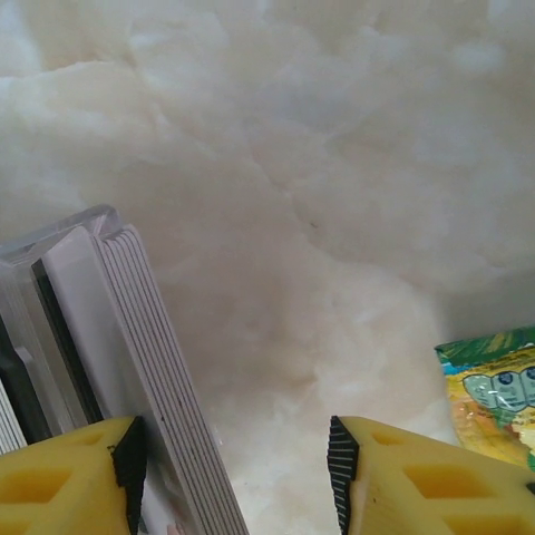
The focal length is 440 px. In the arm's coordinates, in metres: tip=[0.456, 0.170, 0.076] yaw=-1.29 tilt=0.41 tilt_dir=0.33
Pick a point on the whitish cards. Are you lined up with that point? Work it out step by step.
Whitish cards: pixel (164, 368)
Where the gripper would land: (241, 363)
Error right in the picture ≈ -0.015 m
Error up in the picture ≈ 0.017 m
Picture right, in the arm's axes = (cos(yaw), sin(yaw)) = (cos(-1.29), sin(-1.29)) = (0.277, -0.961)
Picture up, in the arm's axes = (-sin(yaw), cos(yaw)) = (0.961, 0.277)
Move = error right × picture right + error up × picture up = -0.015 × (0.277, -0.961) + 0.017 × (0.961, 0.277) = (0.012, 0.019) m
New position = tip + move = (0.456, 0.170) + (0.012, 0.019) = (0.468, 0.189) m
Length of the move = √(0.012² + 0.019²) = 0.022 m
Lined up (within 0.02 m)? 0.022 ≥ 0.02, so no
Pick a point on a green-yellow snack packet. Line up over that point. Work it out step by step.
Green-yellow snack packet: pixel (521, 390)
Where the gripper would land: (241, 363)
Error right in the picture ≈ 0.087 m
Error up in the picture ≈ -0.003 m
Picture right, in the arm's axes = (cos(yaw), sin(yaw)) = (cos(-1.29), sin(-1.29)) = (0.277, -0.961)
Picture up, in the arm's axes = (-sin(yaw), cos(yaw)) = (0.961, 0.277)
Move = error right × picture right + error up × picture up = 0.087 × (0.277, -0.961) + (-0.003) × (0.961, 0.277) = (0.021, -0.084) m
New position = tip + move = (0.456, 0.170) + (0.021, -0.084) = (0.477, 0.086) m
Length of the move = √(0.021² + (-0.084)²) = 0.087 m
Lined up already (within 0.02 m)? 0.087 ≥ 0.02, so no
